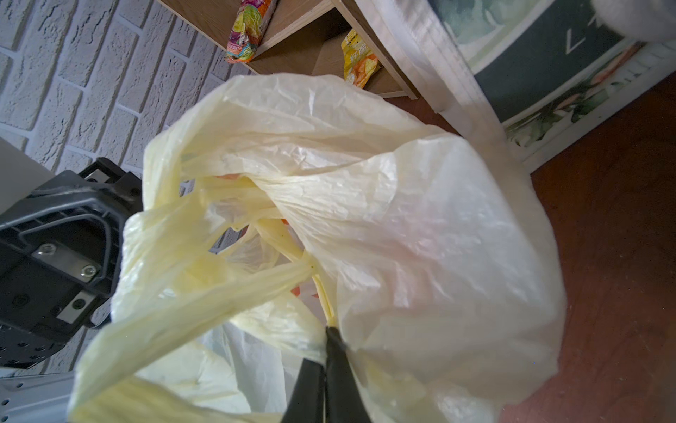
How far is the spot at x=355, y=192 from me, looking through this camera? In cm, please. 9.2 centimetres
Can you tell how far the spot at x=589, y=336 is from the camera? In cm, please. 16.8 centimetres
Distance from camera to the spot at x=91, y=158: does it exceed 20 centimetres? yes
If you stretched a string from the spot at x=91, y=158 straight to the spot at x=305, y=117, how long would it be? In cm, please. 64.4 centimetres
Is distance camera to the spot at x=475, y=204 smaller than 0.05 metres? no
